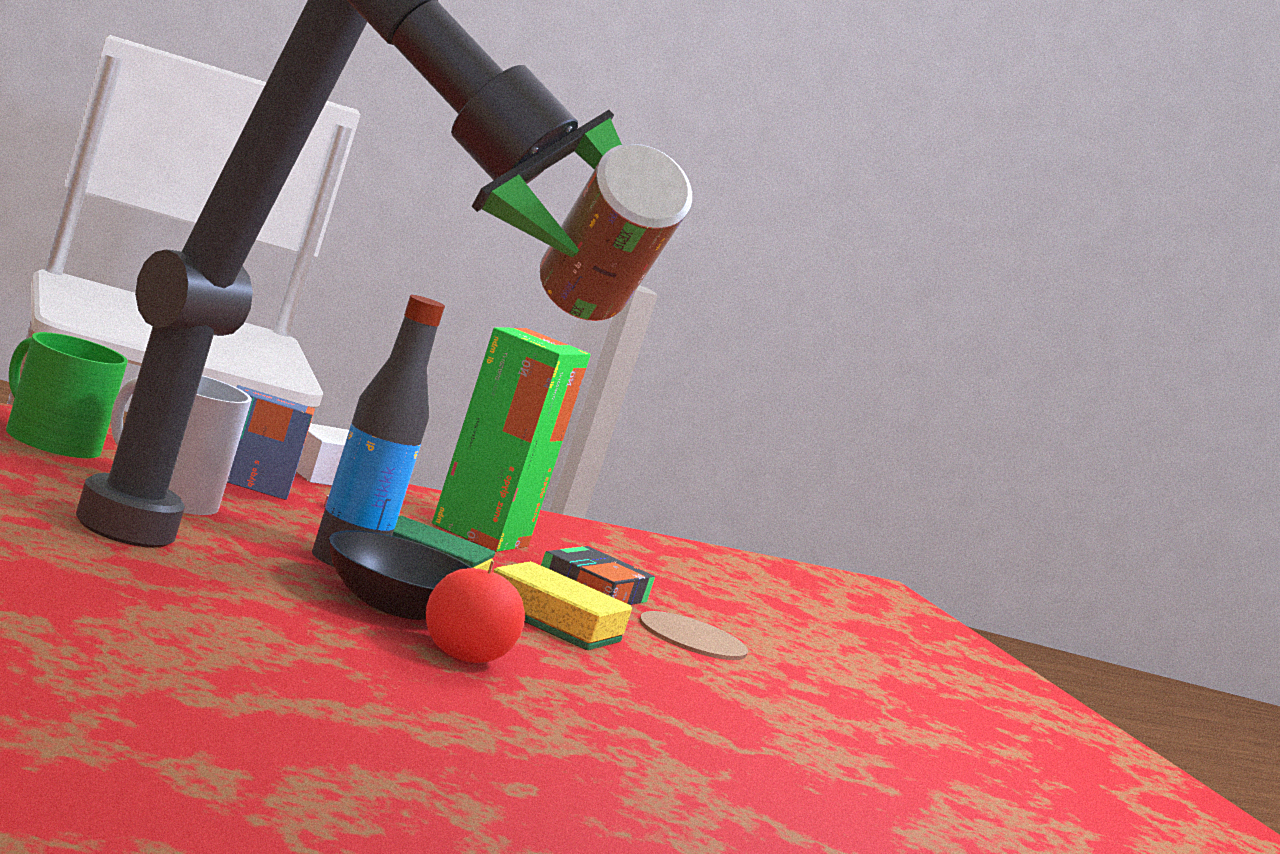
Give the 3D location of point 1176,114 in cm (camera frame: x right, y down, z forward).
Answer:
(123.8, -72.1, 551.3)

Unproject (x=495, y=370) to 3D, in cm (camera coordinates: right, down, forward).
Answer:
(-13.2, -5.2, 218.9)

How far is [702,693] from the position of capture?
6.423 feet

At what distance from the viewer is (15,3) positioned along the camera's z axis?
483.3cm

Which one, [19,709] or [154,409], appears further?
[154,409]

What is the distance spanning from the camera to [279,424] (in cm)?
211.9

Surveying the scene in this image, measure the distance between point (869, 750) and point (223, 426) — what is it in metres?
0.595

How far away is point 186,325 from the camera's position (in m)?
1.823

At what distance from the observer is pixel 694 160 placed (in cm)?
526.1

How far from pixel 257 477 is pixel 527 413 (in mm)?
250

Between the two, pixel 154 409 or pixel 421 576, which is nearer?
pixel 154 409

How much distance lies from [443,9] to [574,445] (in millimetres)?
3266

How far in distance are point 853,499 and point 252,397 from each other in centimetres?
355.2

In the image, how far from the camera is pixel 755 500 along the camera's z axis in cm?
549.9

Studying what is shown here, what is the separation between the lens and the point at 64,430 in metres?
2.032

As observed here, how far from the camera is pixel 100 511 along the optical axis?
1.840m

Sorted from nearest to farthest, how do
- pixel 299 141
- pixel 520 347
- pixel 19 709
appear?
pixel 19 709, pixel 299 141, pixel 520 347
